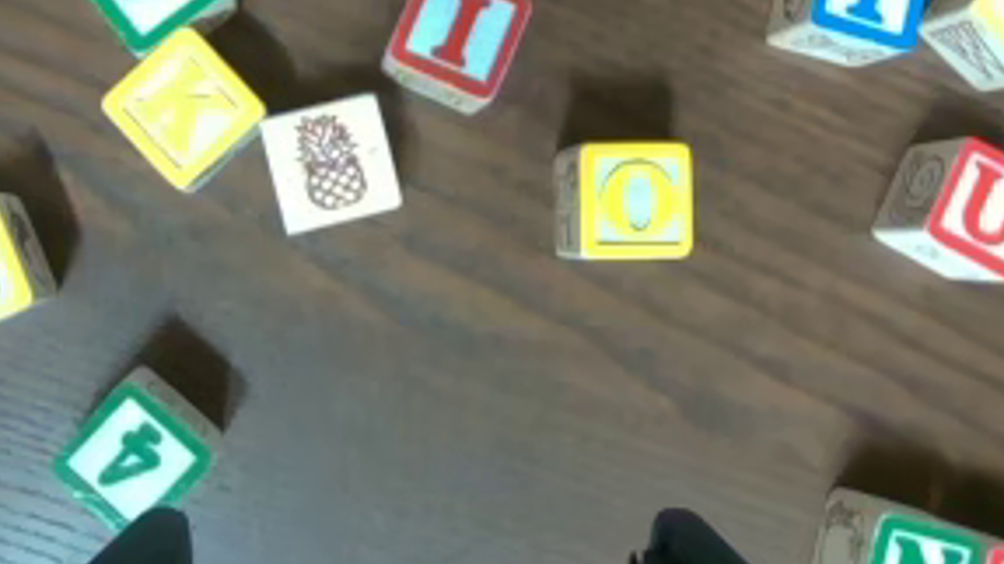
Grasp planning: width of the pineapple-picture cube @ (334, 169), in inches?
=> Just about 1.2in.
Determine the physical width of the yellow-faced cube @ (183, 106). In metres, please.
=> My estimate is 0.030m.
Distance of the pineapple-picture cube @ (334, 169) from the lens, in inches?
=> 11.3in.
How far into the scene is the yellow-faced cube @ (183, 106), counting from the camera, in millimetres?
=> 284mm.
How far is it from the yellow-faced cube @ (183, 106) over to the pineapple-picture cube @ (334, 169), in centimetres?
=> That's roughly 4.1cm.
